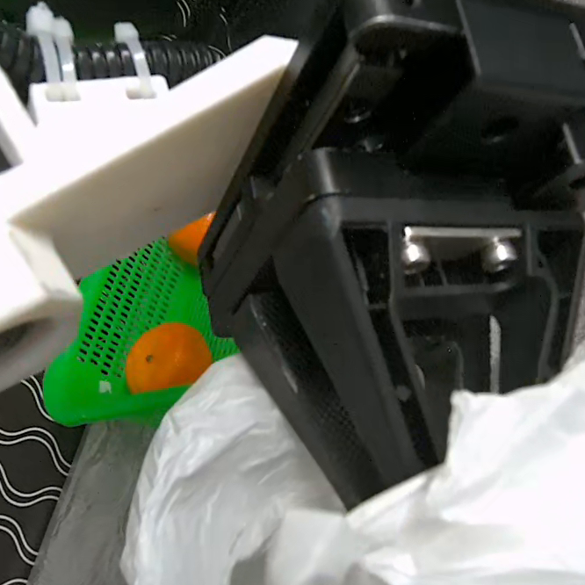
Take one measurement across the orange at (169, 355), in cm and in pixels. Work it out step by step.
Real size ≈ 7.2 cm
Edges: (126, 363), (208, 349)
Apparent size = sqrt((208 - 126)^2 + (363 - 349)^2) = 83 px
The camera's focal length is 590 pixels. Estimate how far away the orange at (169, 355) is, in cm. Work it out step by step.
Depth = focal length * real size / apparent size = 590 * 7.2 / 83 = 51.2 cm
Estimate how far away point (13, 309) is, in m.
0.09
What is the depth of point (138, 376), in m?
0.50
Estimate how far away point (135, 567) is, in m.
0.13
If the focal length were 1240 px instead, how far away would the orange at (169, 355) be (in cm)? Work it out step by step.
Depth = focal length * real size / apparent size = 1240 * 7.2 / 83 = 107.6 cm
